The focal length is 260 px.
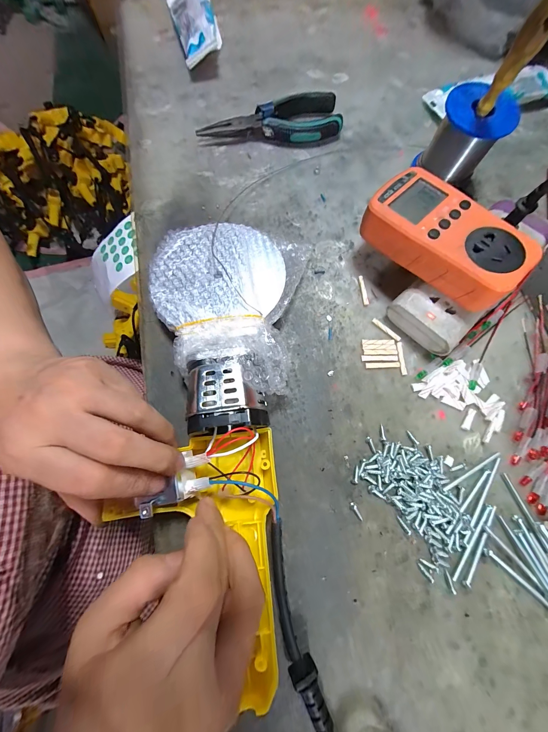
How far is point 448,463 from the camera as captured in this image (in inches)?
8.47

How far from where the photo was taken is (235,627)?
125mm

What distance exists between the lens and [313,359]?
0.237 metres

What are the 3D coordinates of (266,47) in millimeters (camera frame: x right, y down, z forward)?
(-9, -411, 338)

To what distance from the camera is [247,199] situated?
0.279 meters

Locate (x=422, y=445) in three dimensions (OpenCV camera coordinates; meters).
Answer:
(0.123, 0.066, 0.217)

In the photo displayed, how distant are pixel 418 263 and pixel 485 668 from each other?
29.7 centimetres

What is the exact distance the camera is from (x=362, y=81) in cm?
33.3

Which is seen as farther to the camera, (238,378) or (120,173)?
(120,173)

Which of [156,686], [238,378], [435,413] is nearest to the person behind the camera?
[156,686]

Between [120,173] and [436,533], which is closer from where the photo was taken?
[436,533]

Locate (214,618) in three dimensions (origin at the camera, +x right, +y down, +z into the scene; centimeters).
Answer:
(-2.8, 11.9, 12.4)

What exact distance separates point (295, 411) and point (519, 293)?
0.251 meters

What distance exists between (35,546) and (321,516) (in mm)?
201

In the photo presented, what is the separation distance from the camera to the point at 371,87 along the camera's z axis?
330mm

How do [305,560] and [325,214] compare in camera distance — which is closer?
[305,560]

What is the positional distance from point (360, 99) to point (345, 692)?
22.51 inches

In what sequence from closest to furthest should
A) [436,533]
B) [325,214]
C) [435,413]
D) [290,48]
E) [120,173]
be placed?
1. [436,533]
2. [435,413]
3. [325,214]
4. [290,48]
5. [120,173]

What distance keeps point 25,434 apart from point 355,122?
43.6cm

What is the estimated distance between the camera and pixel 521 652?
18.4 cm

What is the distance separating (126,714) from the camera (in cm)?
9.6

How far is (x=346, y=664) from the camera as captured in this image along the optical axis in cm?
18.0

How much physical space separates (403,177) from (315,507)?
0.281 m
